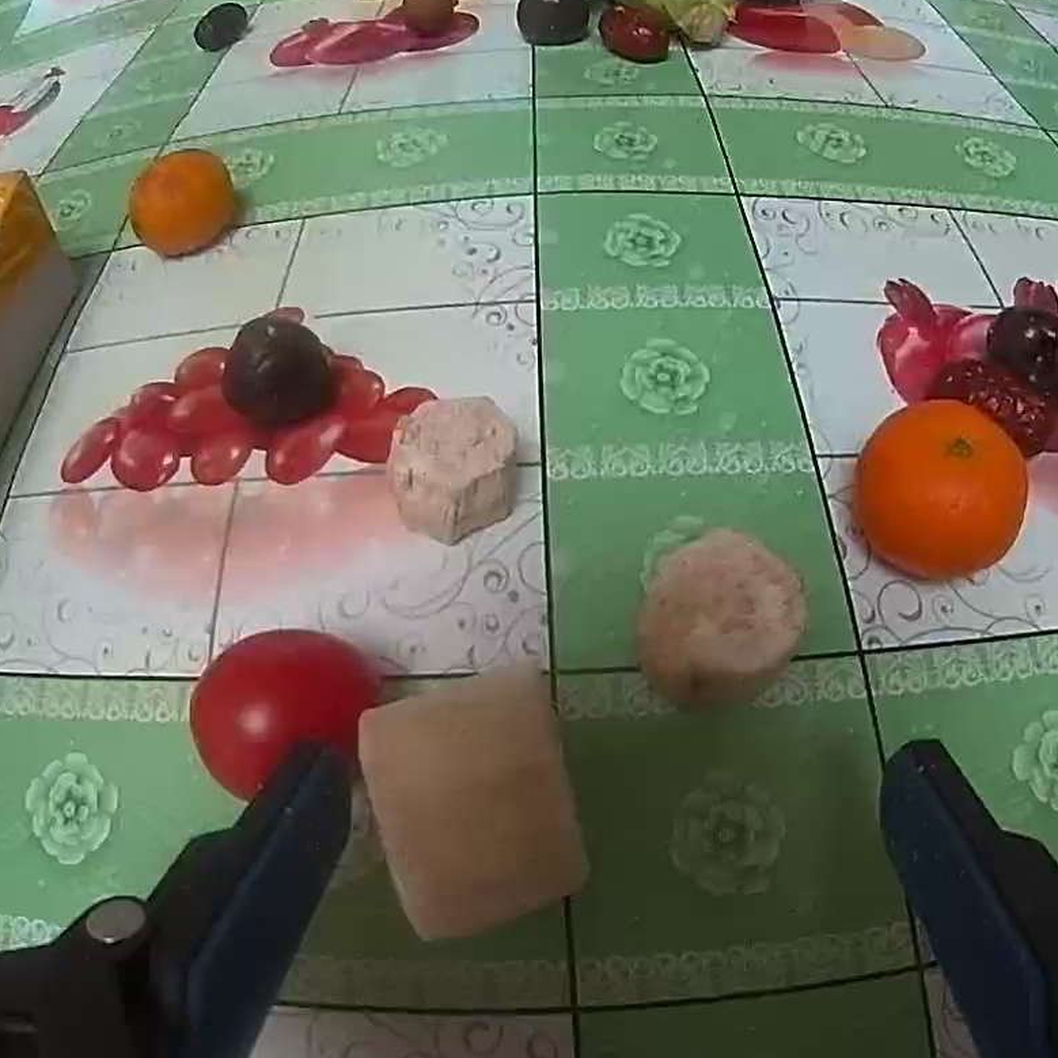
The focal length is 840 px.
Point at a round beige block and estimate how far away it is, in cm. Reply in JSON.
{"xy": [719, 614], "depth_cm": 14.1}
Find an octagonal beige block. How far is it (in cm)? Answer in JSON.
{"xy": [451, 465], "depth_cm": 15.3}
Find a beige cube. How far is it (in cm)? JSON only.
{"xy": [471, 821], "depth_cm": 10.5}
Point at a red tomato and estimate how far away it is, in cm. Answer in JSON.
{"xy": [277, 709], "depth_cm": 11.9}
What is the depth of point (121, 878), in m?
0.124
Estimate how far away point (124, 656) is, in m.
0.148
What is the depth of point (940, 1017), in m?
0.115
